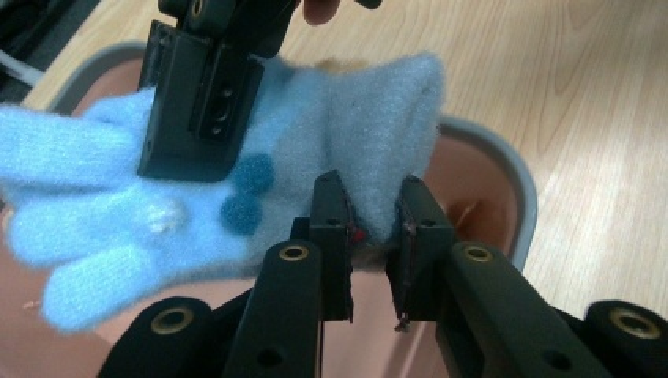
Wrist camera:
the blue glove at (159, 213) vs the spot at (547, 19), which is further away
[A] the blue glove at (159, 213) [B] the spot at (547, 19)
B
What's the z-distance of the spot at (71, 218) from the camera?
[A] 4.3 cm [B] 9.7 cm [C] 6.4 cm [D] 2.8 cm
B
In terms of distance to the camera, which is greater: the spot at (126, 19) or the spot at (599, 136)?
[A] the spot at (599, 136) [B] the spot at (126, 19)
B
Depth-wise, the spot at (40, 65) or the spot at (460, 200): which comes first?
[A] the spot at (40, 65) [B] the spot at (460, 200)
B
